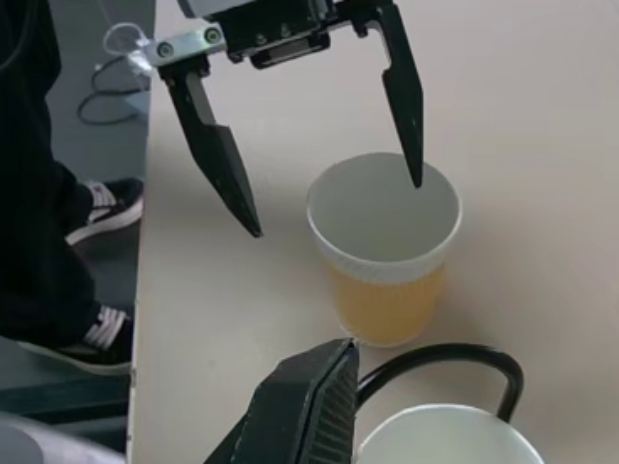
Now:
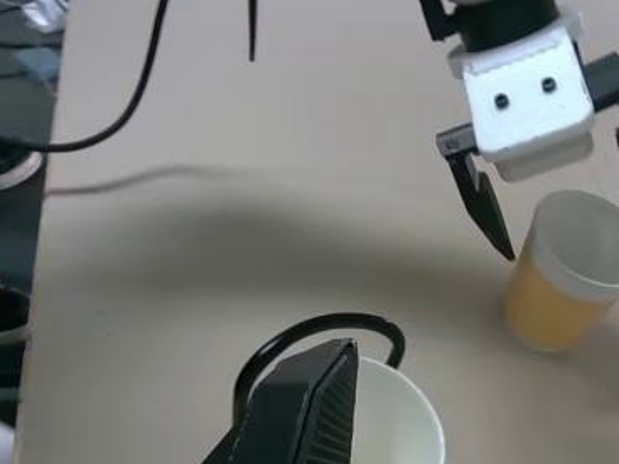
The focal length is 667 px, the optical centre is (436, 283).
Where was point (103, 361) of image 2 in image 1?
[206, 395]
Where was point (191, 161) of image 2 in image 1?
[279, 180]
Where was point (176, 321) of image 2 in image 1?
[274, 348]
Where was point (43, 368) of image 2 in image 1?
[148, 406]
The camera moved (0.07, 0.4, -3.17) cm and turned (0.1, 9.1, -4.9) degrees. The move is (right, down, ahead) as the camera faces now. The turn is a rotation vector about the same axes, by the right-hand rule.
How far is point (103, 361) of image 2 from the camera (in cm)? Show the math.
In image 1: (206, 395)
Lens distortion: small
With the camera's turn undone = (206, 395) rotated by (-0.1, -9.1, 4.9) degrees = (70, 378)
Shift in x = 70 - 103 = -33 px
Pixels from centre = 70 - 436 = -366 px
Depth = (focal length * move right - pixels from centre * move ahead) / shift = (667 * 0.07 - (-366) * (-3.17)) / (-33) = (46.69 - 1160.22) / (-33) = -1113.53 / (-33) = 33.7 cm
